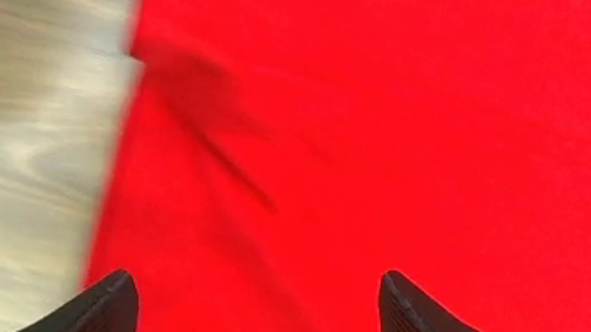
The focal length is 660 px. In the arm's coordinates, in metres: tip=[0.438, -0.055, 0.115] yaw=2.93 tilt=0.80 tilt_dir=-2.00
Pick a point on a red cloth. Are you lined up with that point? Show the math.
Red cloth: at (434, 62)
Spot straight below the gripper: (208, 228)
Gap right in the picture ≈ 0.088 m
Gap up in the picture ≈ 0.062 m
Picture right, in the arm's axes = (cos(yaw), sin(yaw)) = (cos(2.93), sin(2.93)) = (-0.978, 0.210)
Picture up, in the arm's axes = (-sin(yaw), cos(yaw)) = (-0.210, -0.978)
Move = gap right × picture right + gap up × picture up = 0.088 × (-0.978, 0.210) + 0.062 × (-0.210, -0.978) = (-0.099, -0.042) m
Target = tip + move = (0.438, -0.055) + (-0.099, -0.042) = (0.339, -0.097) m
Length of the move = √((-0.099)² + (-0.042)²) = 0.108 m
Lined up (within 0.02 m)? 0.108 ≥ 0.02, so no
